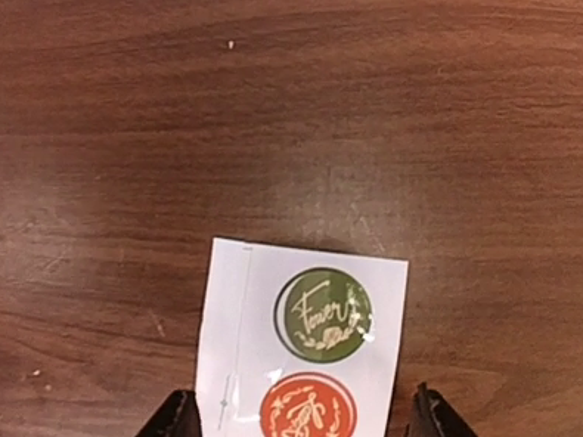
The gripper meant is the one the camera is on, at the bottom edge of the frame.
The approach depth from the fingertips to the round green sticker at (323, 307) is about 6.5 cm.
The side-to-side move that centers the gripper on the round green sticker at (323, 307) is 0.7 cm to the right.
